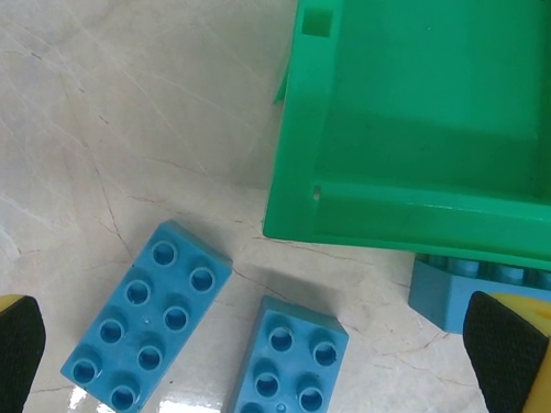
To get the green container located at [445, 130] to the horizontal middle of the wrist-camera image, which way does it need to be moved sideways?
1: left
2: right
1

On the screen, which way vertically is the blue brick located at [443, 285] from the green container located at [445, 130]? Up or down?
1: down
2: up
1

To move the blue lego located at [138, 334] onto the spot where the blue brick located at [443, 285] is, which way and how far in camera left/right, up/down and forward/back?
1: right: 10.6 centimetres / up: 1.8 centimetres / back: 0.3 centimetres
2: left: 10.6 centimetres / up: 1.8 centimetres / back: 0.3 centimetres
1

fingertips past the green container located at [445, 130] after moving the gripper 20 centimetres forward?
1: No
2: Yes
2

